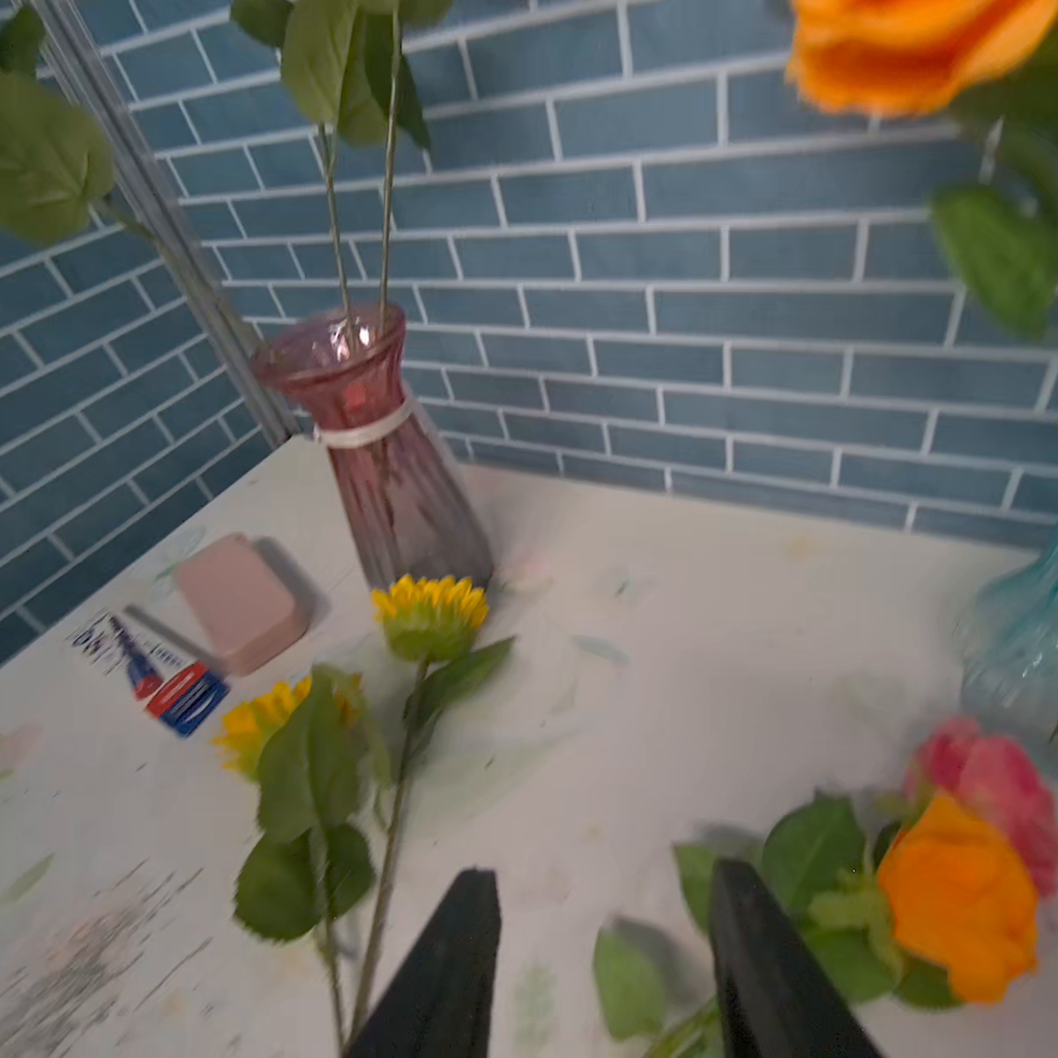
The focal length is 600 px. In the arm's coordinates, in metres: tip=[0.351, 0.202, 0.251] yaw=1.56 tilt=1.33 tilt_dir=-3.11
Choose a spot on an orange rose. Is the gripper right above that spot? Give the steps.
Orange rose: pixel (957, 892)
Where the gripper would land: below the picture
Gap right in the picture ≈ 0.116 m
Gap up in the picture ≈ 0.059 m
Picture right, in the arm's axes = (cos(yaw), sin(yaw)) = (cos(1.56), sin(1.56)) = (0.011, 1.000)
Picture up, in the arm's axes = (-sin(yaw), cos(yaw)) = (-1.000, 0.011)
Move = gap right × picture right + gap up × picture up = 0.116 × (0.011, 1.000) + 0.059 × (-1.000, 0.011) = (-0.058, 0.117) m
New position = tip + move = (0.351, 0.202) + (-0.058, 0.117) = (0.293, 0.319) m
Distance to move = √((-0.058)² + 0.117²) = 0.131 m
Lined up (within 0.02 m)? 0.131 ≥ 0.02, so no
